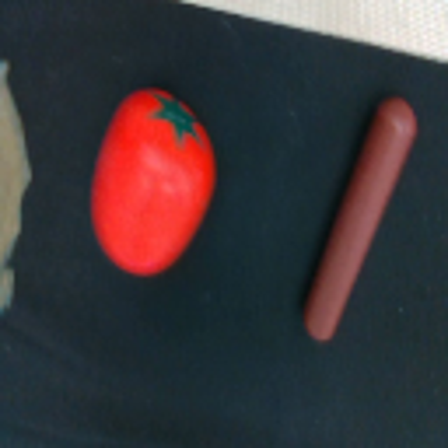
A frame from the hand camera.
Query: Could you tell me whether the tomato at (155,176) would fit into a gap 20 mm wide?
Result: no
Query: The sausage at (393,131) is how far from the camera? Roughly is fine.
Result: roughly 8 in
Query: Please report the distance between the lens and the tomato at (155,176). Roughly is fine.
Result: roughly 7 in
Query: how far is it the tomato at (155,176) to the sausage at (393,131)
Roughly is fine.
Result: roughly 4 in
